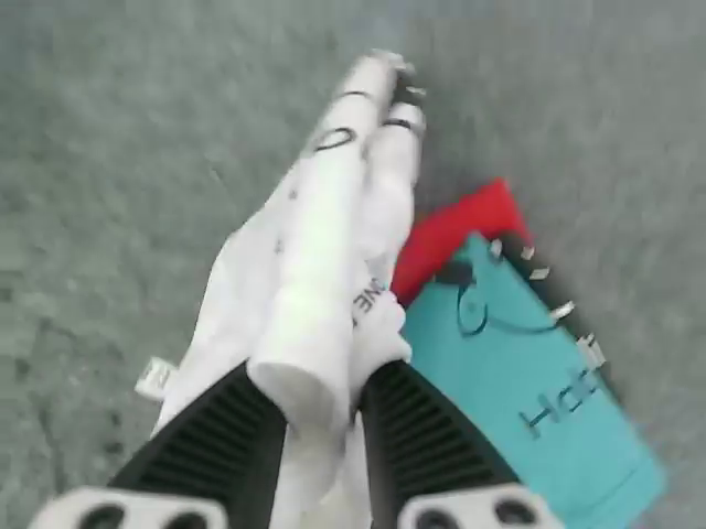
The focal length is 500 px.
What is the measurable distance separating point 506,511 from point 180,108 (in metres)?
0.28

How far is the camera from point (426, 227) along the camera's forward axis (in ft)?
0.97

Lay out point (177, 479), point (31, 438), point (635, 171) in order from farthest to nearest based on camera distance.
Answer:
point (635, 171), point (31, 438), point (177, 479)

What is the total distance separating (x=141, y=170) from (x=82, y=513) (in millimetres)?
242

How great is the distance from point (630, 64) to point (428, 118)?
16.3 centimetres

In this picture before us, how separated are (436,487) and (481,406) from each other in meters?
0.17

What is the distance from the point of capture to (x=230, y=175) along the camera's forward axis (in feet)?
0.94

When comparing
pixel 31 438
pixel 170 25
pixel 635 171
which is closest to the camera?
pixel 31 438

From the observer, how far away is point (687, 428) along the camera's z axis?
34.6cm

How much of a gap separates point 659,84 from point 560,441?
0.27 meters

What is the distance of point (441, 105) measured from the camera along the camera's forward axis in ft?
1.06

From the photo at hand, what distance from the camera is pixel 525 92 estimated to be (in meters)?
0.34

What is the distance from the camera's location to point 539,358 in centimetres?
25.4

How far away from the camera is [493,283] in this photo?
0.839ft

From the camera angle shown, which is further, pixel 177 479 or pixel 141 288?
pixel 141 288

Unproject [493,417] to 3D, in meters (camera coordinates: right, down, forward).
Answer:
(0.064, 0.075, 0.245)

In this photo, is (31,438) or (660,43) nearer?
(31,438)

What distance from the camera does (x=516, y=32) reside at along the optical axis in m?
0.34

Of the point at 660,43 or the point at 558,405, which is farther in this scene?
the point at 660,43

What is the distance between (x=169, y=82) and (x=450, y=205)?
182mm

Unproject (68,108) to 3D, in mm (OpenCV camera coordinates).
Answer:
(-161, -85, 272)

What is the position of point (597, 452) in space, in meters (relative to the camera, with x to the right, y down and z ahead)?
(0.120, 0.096, 0.257)

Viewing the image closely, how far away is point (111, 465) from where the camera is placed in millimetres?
261
